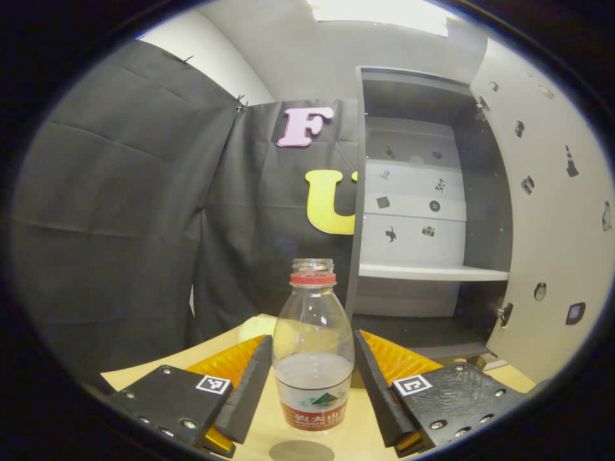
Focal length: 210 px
How far away from the viewer does point [398, 94] sit in cm? Number only.
Answer:
49.5
how far past point [368, 248] is point [275, 150], depth-wise
Measure in cm. Number only.
Answer:
36.5
Tell me the distance from the camera to point [312, 291]. Measure in cm. Number only.
Answer:
12.8
Quick one: depth of point [323, 79] in cm? Number only.
Answer:
191.6
I'm checking: point [299, 140] further than 50cm from the camera? Return a boolean.
Answer:
true
